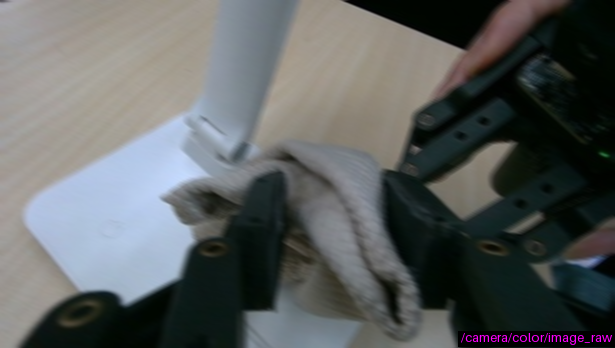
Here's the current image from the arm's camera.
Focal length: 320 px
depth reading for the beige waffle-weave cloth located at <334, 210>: 9.0 cm
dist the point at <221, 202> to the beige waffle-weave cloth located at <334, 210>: 4.8 cm
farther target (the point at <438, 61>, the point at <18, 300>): the point at <438, 61>
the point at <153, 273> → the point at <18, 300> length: 6.0 cm
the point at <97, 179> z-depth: 17.5 cm
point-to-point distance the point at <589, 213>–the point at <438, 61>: 31.6 cm
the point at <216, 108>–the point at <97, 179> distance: 7.9 cm
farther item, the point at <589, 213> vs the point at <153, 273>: the point at <153, 273>
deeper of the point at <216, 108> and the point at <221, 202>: the point at <216, 108>
